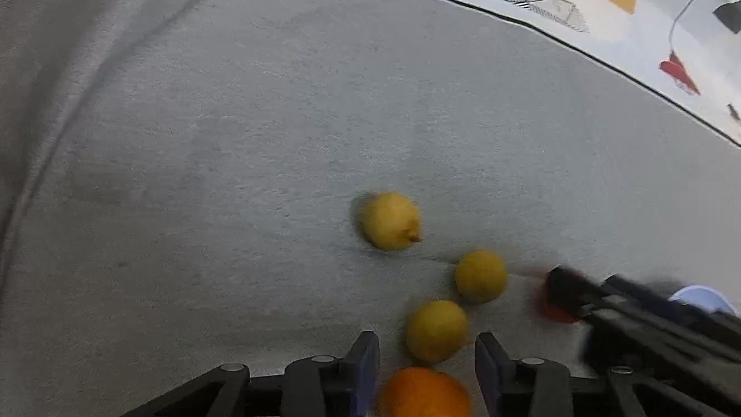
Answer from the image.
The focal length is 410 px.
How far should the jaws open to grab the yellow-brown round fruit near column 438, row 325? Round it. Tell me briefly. That'd be about 0.03 m.
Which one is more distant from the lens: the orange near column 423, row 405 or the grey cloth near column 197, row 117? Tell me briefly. The grey cloth is further away.
